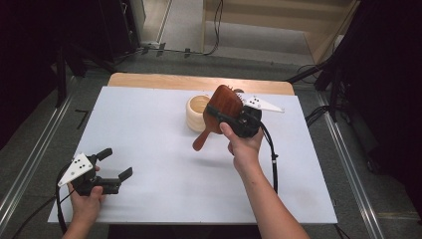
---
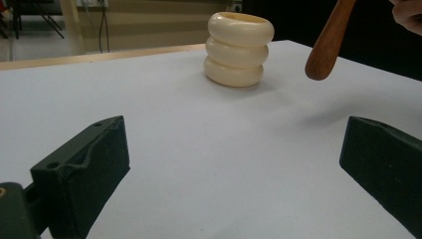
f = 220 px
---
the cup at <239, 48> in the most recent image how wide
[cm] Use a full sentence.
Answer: The cup at <239, 48> in the most recent image is roughly 10.0 centimeters across.
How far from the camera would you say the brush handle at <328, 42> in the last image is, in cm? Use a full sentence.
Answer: Seen from the camera, the brush handle at <328, 42> in the last image lies at a depth of 24.3 centimeters.
